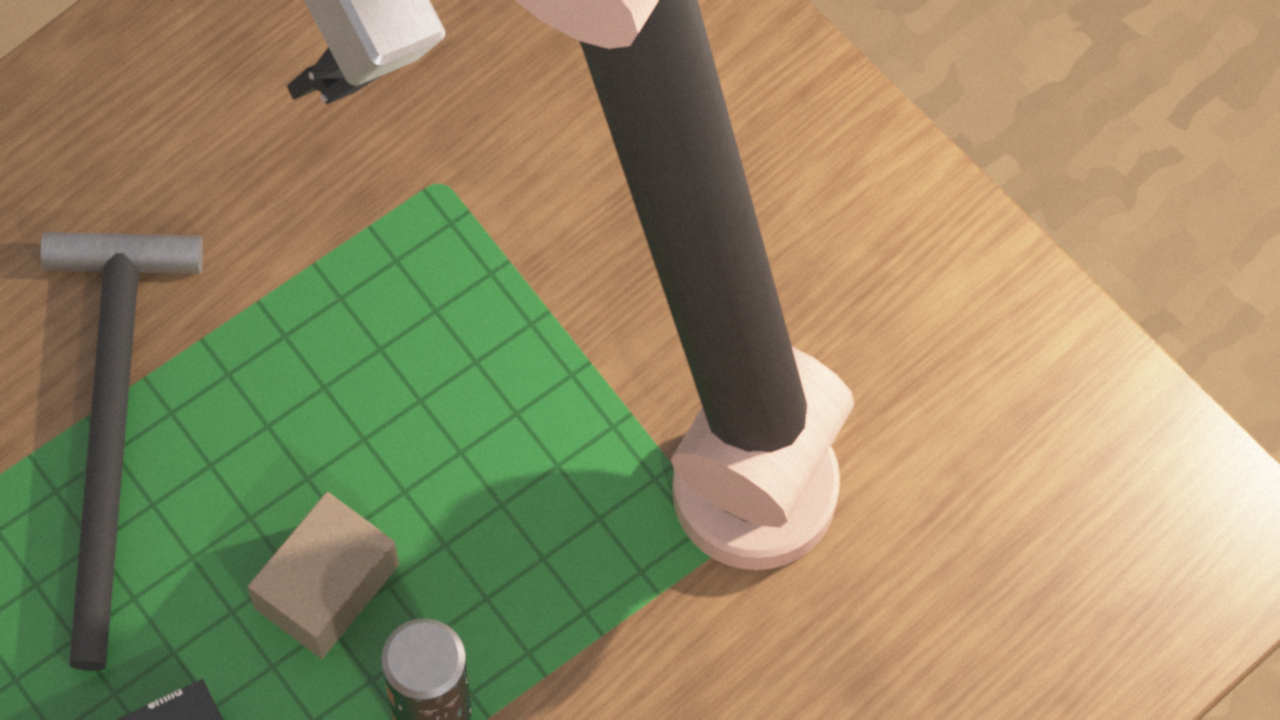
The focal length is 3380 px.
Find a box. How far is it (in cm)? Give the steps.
Position in the image: (324, 575)
Endpoints: (280, 627), (367, 521)
Apparent span = √((367 − 280)² + (627 − 521)²) = 137 px
Physical span ≈ 9.1 cm
Depth = focal length × physical span ÷ apparent span = 3380 × 9.1 ÷ 137 = 224.5 cm
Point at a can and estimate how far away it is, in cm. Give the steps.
Position in the image: (426, 672)
Endpoints: (384, 676), (466, 666)
Apparent span = √((466 − 384)² + (676 − 666)²) = 83 px
Physical span ≈ 5.2 cm
Depth = focal length × physical span ÷ apparent span = 3380 × 5.2 ÷ 83 = 211.8 cm
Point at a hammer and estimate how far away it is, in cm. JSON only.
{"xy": [109, 407], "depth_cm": 231.6}
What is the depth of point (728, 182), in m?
1.881
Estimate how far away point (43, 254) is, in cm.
235.8
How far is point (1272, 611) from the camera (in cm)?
230.2
